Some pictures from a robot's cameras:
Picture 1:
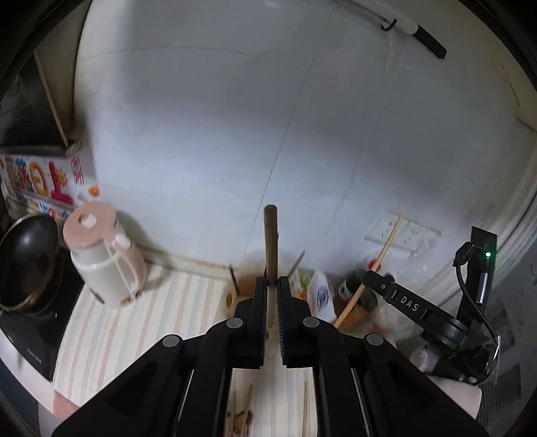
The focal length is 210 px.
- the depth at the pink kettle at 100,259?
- About 26.1 cm.
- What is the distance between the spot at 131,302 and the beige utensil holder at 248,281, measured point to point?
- That's roughly 31.6 cm.
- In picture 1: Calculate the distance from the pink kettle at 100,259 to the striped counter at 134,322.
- ~18.4 cm
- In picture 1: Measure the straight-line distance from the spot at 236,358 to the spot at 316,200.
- It's about 33.2 cm.
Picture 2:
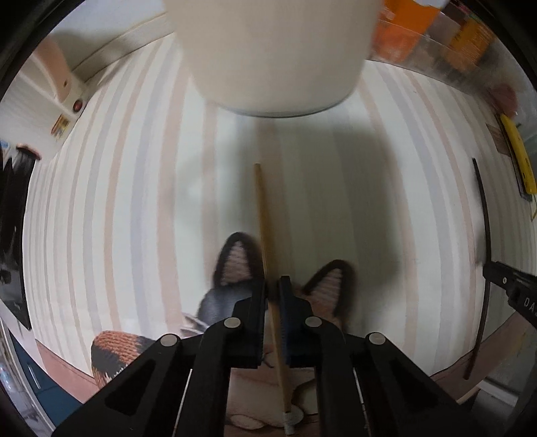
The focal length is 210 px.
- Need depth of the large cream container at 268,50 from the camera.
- Estimated at 7.2 cm.
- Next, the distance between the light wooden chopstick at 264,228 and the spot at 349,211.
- They're about 5.2 cm apart.
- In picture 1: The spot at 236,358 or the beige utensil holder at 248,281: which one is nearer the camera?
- The spot at 236,358.
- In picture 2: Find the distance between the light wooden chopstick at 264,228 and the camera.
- Close to 11.8 cm.
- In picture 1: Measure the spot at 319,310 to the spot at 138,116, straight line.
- That's roughly 48.0 cm.
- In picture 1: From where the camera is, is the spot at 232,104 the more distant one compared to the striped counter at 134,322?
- no
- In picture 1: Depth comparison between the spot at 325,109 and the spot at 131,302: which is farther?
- Probably the spot at 131,302.
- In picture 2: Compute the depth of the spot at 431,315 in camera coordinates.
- 10.4 cm.
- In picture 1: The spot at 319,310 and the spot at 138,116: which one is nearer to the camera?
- It looks like the spot at 138,116 is nearer.
